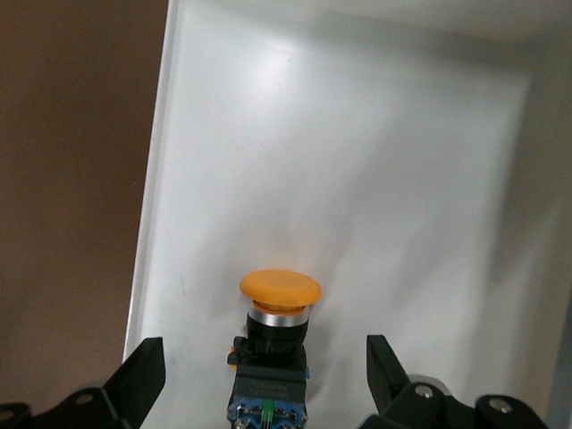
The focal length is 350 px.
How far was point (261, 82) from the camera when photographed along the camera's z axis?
176 mm

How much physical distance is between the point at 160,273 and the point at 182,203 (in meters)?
0.039

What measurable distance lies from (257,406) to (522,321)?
5.83 inches

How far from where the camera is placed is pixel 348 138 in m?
0.180

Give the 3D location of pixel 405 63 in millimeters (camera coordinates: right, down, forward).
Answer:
(60, -78, 176)

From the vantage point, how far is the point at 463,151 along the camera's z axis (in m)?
0.180

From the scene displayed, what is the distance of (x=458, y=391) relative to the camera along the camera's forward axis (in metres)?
0.192

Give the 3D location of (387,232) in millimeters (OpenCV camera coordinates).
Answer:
(53, 9, 184)

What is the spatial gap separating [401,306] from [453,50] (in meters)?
0.136

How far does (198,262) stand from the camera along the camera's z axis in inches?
7.23

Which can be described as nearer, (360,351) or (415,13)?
(415,13)

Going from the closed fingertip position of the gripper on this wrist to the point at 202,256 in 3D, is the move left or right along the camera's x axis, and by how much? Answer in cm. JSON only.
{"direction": "left", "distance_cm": 3.5}

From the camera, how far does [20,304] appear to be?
0.403 metres

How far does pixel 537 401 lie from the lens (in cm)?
18.7

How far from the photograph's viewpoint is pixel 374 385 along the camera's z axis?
0.134m

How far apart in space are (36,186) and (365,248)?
0.388m

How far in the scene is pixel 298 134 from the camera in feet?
0.588

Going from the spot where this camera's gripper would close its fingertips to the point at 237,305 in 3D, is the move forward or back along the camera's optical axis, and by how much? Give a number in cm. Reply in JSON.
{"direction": "forward", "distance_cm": 2.2}

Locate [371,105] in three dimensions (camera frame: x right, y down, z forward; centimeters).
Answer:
(4.3, -5.7, 17.8)

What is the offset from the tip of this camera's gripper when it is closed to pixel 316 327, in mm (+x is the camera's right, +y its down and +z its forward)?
(26, 1, 24)

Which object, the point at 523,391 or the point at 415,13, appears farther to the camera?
the point at 523,391

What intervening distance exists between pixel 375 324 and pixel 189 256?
107mm

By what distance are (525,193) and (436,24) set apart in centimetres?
9.9

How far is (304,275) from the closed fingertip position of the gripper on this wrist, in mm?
37
